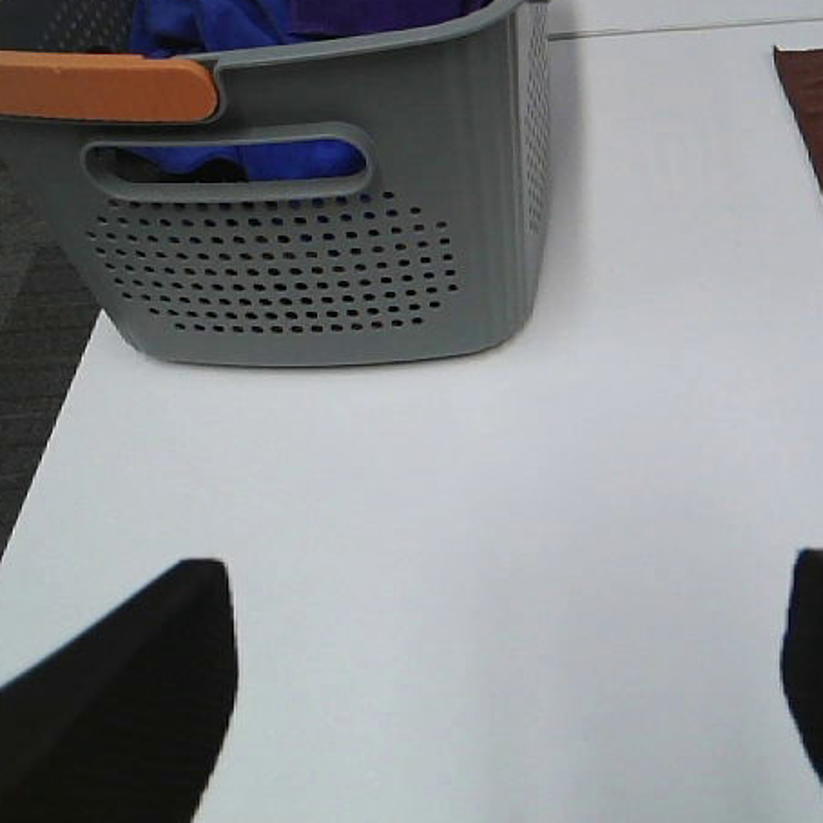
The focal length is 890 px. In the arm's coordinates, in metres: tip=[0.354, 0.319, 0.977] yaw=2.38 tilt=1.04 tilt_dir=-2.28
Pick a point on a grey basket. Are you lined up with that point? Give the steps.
Grey basket: pixel (410, 258)
Going straight down, the gripper lands: below the image
Error right in the image ≈ -0.055 m
Error up in the image ≈ 0.255 m
Image right, in the arm's axes = (cos(yaw), sin(yaw)) = (cos(2.38), sin(2.38)) = (-0.724, 0.690)
Image up, in the arm's axes = (-sin(yaw), cos(yaw)) = (-0.690, -0.724)
Move = error right × image right + error up × image up = -0.055 × (-0.724, 0.690) + 0.255 × (-0.690, -0.724) = (-0.136, -0.223) m
New position = tip + move = (0.354, 0.319) + (-0.136, -0.223) = (0.218, 0.096) m
Distance to move = √((-0.136)² + (-0.223)²) = 0.261 m
Lined up (within 0.02 m)? 0.261 ≥ 0.02, so no
